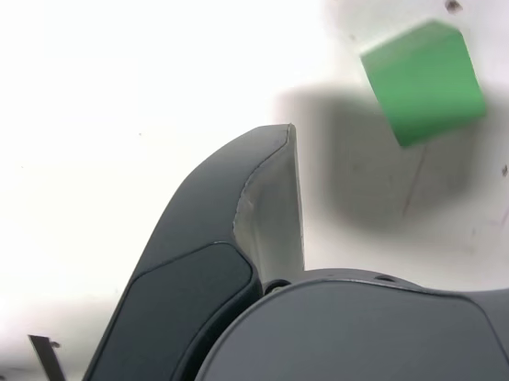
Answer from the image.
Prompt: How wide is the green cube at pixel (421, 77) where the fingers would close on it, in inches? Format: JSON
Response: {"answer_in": 1.6}

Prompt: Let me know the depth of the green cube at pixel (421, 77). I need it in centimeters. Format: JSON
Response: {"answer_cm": 15.2}

